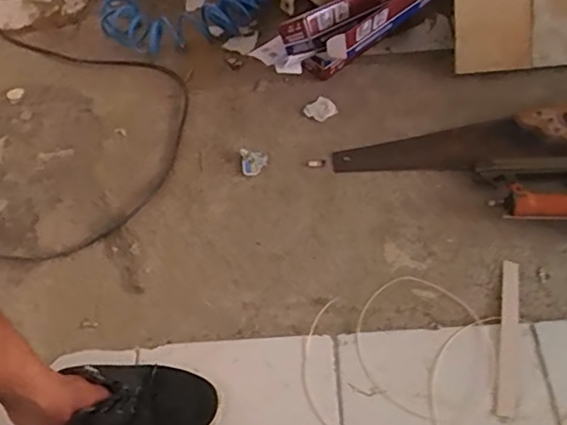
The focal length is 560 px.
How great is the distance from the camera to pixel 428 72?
1.211 m

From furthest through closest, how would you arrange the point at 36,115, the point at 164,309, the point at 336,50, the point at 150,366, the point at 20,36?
the point at 20,36 > the point at 36,115 > the point at 336,50 > the point at 164,309 > the point at 150,366

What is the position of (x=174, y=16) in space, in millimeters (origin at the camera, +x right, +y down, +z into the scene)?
(-235, -425, 1242)

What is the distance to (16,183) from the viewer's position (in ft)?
3.556

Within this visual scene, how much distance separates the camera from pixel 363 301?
2.955 feet

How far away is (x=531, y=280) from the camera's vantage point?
0.902m

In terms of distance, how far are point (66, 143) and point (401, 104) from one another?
2.200ft

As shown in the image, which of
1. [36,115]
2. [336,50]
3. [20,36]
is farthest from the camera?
[20,36]

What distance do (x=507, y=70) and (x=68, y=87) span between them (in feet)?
3.084

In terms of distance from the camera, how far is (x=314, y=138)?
43.20 inches

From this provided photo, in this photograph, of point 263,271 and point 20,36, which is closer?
point 263,271

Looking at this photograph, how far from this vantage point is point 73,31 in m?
1.324

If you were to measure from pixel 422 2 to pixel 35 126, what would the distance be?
813 mm

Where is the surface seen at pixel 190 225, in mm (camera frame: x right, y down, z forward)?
(-164, 23, 1016)

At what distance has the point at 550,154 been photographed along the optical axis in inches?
40.35

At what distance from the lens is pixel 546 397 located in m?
0.797

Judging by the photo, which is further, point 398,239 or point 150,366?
point 398,239

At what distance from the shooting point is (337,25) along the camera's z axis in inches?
42.85

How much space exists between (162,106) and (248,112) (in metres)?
0.183

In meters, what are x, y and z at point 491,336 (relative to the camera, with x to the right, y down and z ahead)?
(0.325, 0.193, 0.862)

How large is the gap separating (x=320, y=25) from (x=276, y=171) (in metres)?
0.297

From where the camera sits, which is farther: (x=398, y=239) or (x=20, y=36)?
(x=20, y=36)

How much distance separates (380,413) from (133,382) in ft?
1.149
